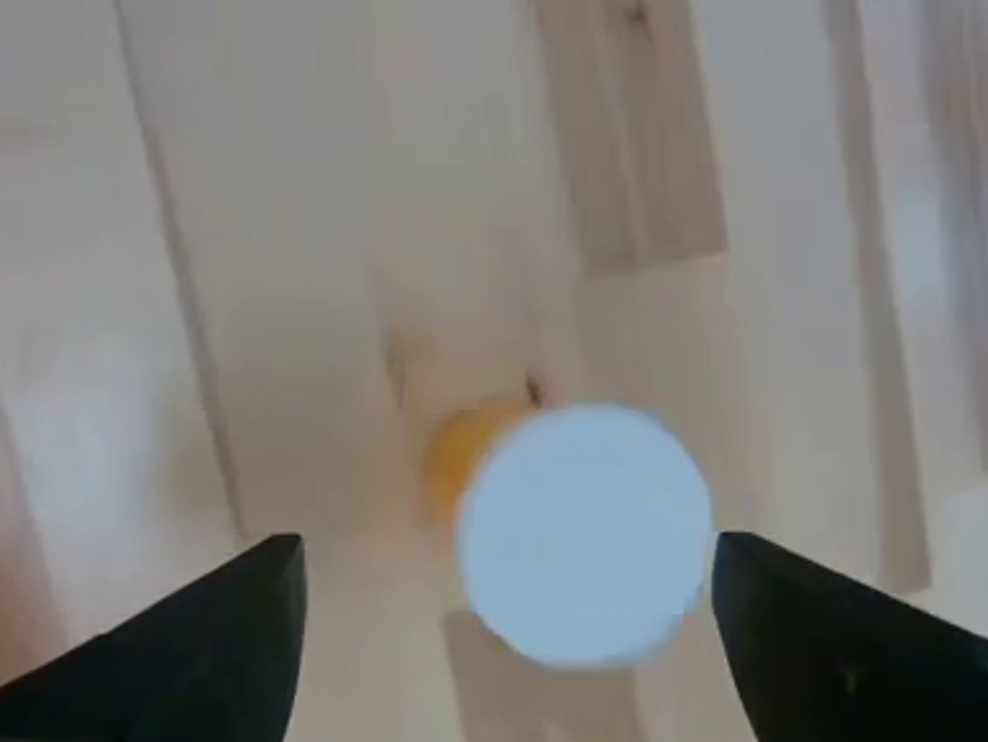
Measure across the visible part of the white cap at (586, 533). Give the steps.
True span ~ 4.5 cm
Endpoints: (586, 405), (586, 666)
Span in the image = 666 - 405 = 261 px
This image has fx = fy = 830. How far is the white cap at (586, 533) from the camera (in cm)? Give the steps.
Depth = focal length * true span / span in the image = 830 * 4.5 / 261 = 14.3 cm
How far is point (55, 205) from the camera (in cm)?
18.4
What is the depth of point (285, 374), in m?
0.195
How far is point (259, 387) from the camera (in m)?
0.195
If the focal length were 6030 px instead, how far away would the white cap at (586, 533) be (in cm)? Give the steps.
Depth = focal length * true span / span in the image = 6030 * 4.5 / 261 = 104.0 cm
